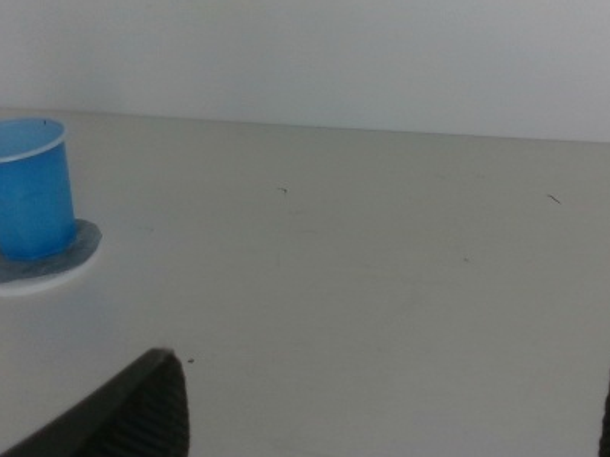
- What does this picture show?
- A blue cup sits on a round grey and white disc at the left of a mostly bare, pale surface, with dark gripper parts at the bottom left and right edge.
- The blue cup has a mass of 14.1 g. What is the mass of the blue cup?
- 14.1 g
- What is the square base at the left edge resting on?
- The base is round rather than square, and it rests on the pale flat surface.
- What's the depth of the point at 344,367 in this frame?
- The depth is 0.366 m.
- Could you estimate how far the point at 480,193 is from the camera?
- That's 0.527 m.
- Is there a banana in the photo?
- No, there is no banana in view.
